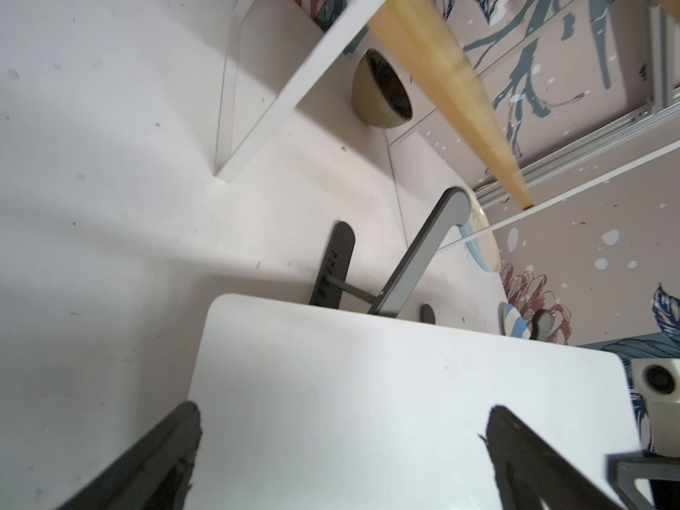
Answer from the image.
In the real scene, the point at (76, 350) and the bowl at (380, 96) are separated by 40.4 centimeters, point to point.
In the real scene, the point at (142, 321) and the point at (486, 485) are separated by 21.4 centimeters, point to point.
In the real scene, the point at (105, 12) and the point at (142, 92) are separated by 6.2 centimeters, point to point.
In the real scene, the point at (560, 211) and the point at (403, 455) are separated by 81.6 centimeters, point to point.
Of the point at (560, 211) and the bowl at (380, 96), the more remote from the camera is the point at (560, 211).
